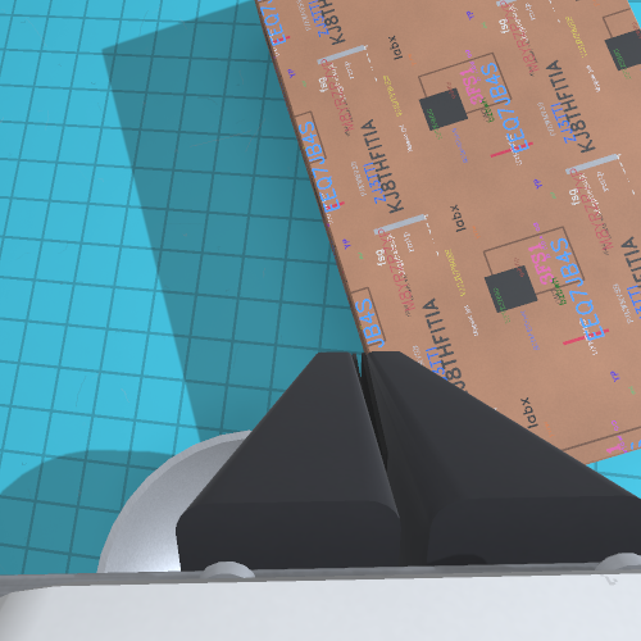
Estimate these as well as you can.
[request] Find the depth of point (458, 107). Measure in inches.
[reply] approx. 9.0 inches
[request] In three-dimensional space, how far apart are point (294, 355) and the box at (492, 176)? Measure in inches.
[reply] approx. 4.7 inches
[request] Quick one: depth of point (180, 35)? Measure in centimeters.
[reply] approx. 29.5 centimeters
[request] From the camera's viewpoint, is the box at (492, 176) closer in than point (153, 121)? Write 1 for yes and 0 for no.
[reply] 1
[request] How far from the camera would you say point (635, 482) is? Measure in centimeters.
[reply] approx. 24.4 centimeters
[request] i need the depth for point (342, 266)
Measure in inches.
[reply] approx. 8.8 inches
